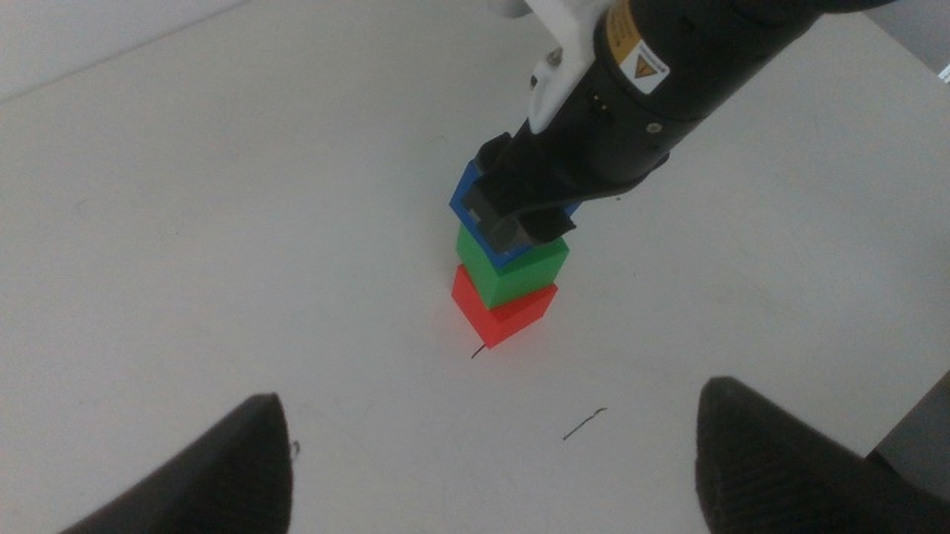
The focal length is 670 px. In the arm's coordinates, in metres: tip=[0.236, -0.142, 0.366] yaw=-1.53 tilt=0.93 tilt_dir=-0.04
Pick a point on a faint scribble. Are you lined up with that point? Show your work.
Faint scribble: at (584, 423)
Spot straight below the gripper: below the picture
Error right in the picture ≈ 0.099 m
Error up in the picture ≈ 0.109 m
Picture right, in the arm's axes = (cos(yaw), sin(yaw)) = (cos(-1.53), sin(-1.53)) = (0.041, -0.999)
Picture up, in the arm's axes = (-sin(yaw), cos(yaw)) = (0.999, 0.041)
Move = error right * picture right + error up * picture up = 0.099 * (0.041, -0.999) + 0.109 * (0.999, 0.041) = (0.113, -0.094) m
Target = tip + move = (0.236, -0.142) + (0.113, -0.094) = (0.349, -0.236) m
Length of the move = sqrt(0.113^2 + (-0.094)^2) = 0.147 m
Lined up (within 0.02 m)? 0.147 >= 0.02, so no
